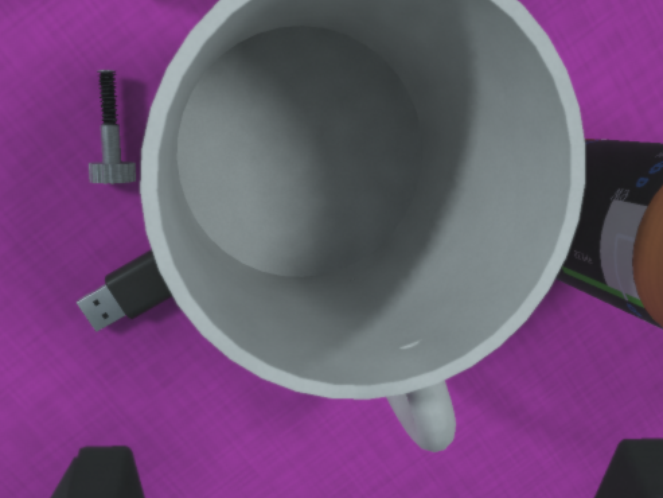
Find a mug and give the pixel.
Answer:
(363, 175)

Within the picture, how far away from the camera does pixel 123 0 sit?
212 mm

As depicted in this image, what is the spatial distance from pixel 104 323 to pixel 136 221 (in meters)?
0.036

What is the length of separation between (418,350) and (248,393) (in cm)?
10.6

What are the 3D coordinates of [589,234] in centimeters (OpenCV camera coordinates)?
(7.2, -0.4, 19.3)

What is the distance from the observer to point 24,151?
215 millimetres

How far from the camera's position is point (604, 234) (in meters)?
0.186

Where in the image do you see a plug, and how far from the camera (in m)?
[125,292], 0.220 m

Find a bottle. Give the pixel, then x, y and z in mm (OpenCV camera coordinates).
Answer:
[656, 236], at (77, -3, 166)

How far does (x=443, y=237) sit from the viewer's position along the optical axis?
0.655 feet

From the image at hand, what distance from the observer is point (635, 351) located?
27.0 centimetres

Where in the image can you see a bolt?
[110, 139]

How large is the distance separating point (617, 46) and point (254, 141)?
13.1cm

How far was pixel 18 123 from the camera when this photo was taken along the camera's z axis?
21.3cm

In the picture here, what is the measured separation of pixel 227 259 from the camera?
22.0 cm

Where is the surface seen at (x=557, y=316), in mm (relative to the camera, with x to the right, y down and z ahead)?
(85, 26, 261)

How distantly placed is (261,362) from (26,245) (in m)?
0.123

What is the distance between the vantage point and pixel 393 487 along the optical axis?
0.863ft
